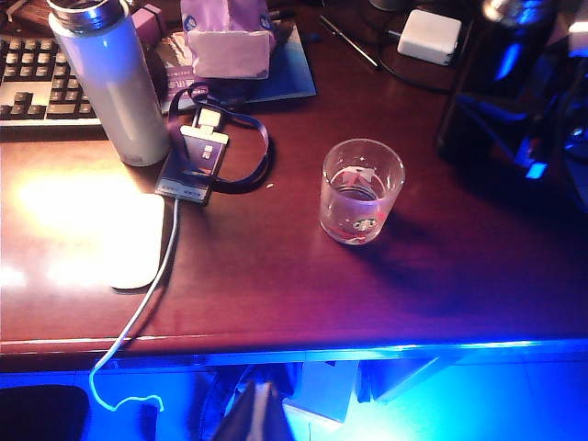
Mirror this picture across its vertical midline: is the white adapter now left or right of centre? -> left
Say someone nudges the white adapter straight toward the middle of the picture. Would it slide left or right? -> left
